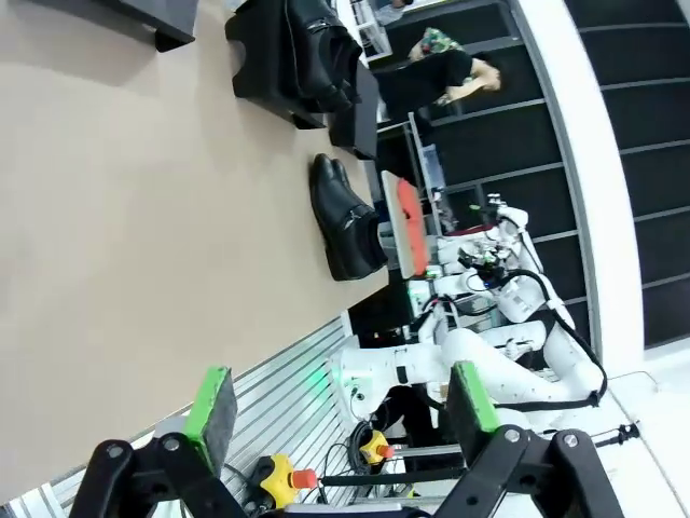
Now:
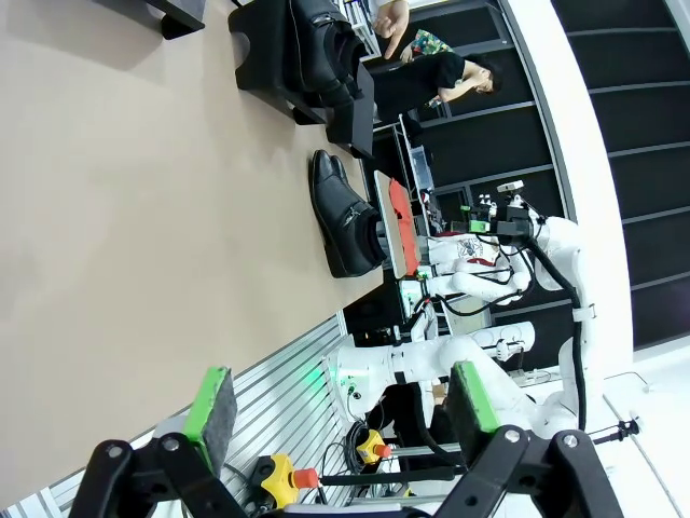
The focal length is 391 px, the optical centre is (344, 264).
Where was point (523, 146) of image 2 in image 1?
[533, 143]
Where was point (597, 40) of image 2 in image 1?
[609, 36]
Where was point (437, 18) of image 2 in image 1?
[446, 16]
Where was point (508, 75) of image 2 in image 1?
[517, 72]
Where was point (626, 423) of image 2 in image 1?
[627, 427]
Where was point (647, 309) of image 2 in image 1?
[658, 307]
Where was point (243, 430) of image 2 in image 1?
[244, 430]
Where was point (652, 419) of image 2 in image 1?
[662, 419]
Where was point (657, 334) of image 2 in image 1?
[668, 332]
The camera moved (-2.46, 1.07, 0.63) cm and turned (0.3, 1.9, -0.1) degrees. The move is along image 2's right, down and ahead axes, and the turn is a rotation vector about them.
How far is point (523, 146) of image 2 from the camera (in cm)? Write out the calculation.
Same point in image 1: (533, 143)
Lens distortion: too large to triangulate
Depth by eye ≈ 444.9 cm
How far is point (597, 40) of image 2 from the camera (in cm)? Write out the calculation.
Same point in image 1: (609, 36)
Lens distortion: too large to triangulate
Depth by eye ≈ 359.3 cm
